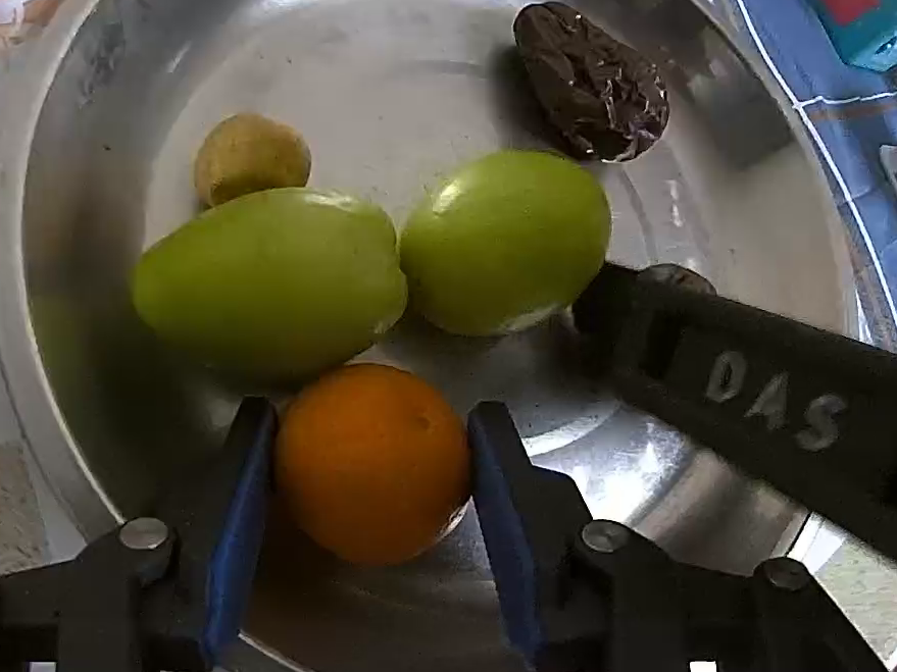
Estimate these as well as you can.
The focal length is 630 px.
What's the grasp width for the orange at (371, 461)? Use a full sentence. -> A grasp on the orange at (371, 461) requires a jaw opening of about 1.3in.
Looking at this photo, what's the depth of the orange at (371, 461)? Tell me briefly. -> The scene depth at the orange at (371, 461) is 3.9in.
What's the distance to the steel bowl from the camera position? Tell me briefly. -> The steel bowl appears at a camera distance of 7.0in.
